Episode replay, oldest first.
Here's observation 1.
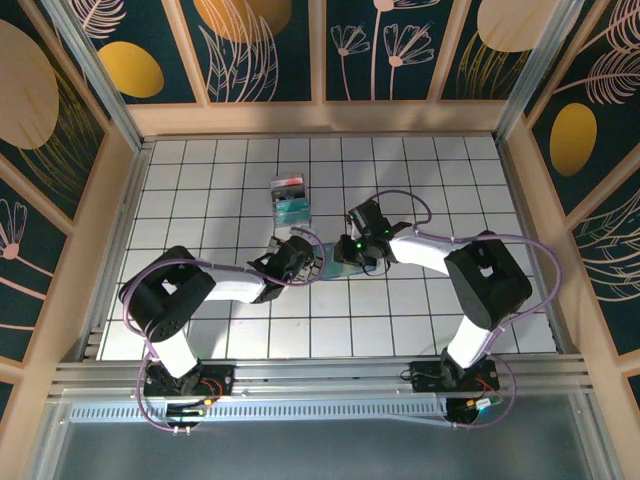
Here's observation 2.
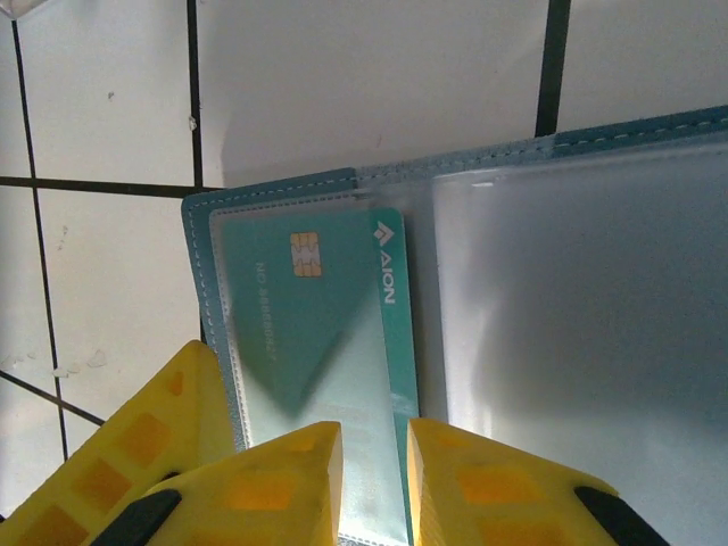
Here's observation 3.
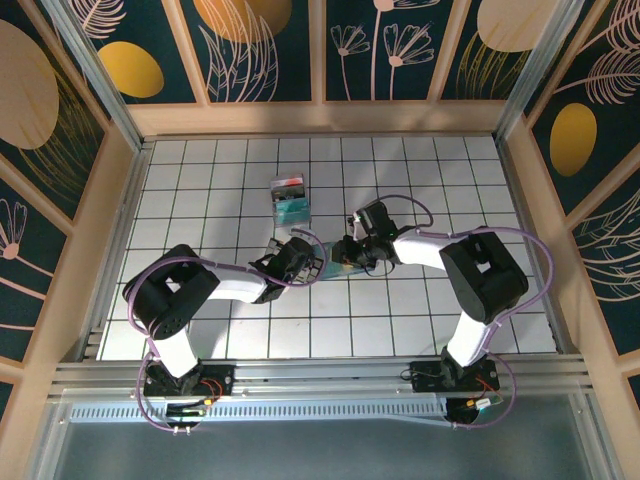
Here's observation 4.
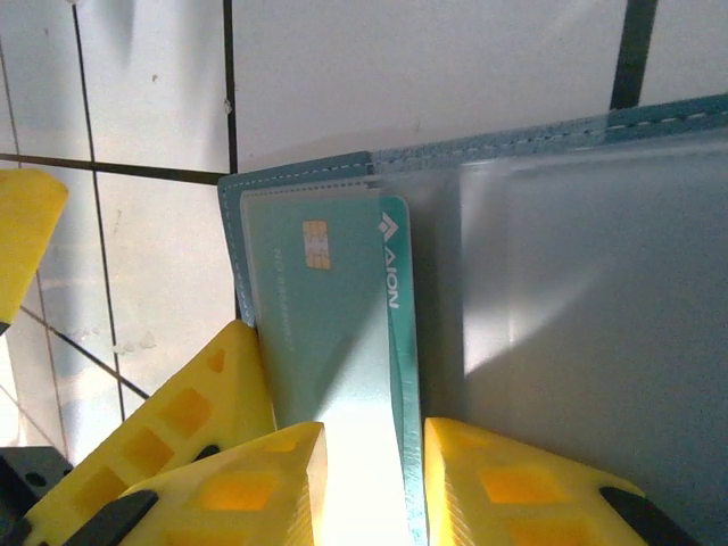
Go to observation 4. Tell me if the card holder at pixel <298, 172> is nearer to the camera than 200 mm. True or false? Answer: true
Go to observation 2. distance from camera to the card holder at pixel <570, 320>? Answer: Somewhere near 85 mm.
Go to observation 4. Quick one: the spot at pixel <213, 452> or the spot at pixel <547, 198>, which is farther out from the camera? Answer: the spot at pixel <213, 452>
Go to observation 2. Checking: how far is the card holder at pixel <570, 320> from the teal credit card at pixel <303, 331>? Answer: Just about 63 mm.
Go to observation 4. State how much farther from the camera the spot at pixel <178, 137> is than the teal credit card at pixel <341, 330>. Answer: It's 47 mm deeper.
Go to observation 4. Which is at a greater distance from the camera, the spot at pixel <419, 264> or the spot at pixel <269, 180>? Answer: The spot at pixel <269, 180>, it's more distant.
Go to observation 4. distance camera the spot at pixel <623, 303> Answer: It's 67 mm away.
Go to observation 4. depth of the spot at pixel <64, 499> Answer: Maybe 96 mm.
